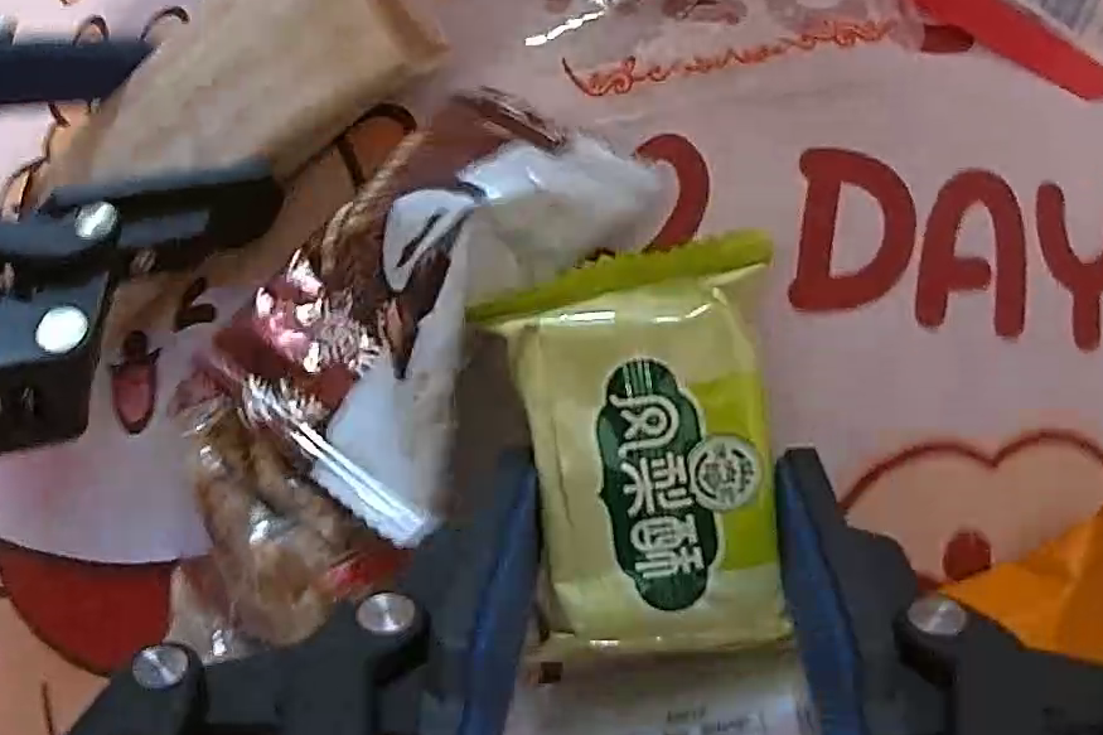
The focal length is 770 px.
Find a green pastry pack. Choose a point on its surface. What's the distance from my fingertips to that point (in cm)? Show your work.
Where the fingertips would meet: pixel (664, 479), depth ≈ 12.9 cm
Green pastry pack: pixel (638, 364), depth ≈ 11.2 cm
Forward = object depth − fingertip depth = 11.2 − 12.9 = -1.7 cm
Right of the fingertips ≈ -0.4 cm
Down from the fingertips ≈ -2.2 cm
Distance = √(forward² + right² + down²) = √((-1.7)² + (-0.4)² + (-2.2)²) = 2.8 cm
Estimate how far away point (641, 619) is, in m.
0.104
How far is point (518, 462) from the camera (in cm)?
10.9
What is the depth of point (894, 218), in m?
0.140
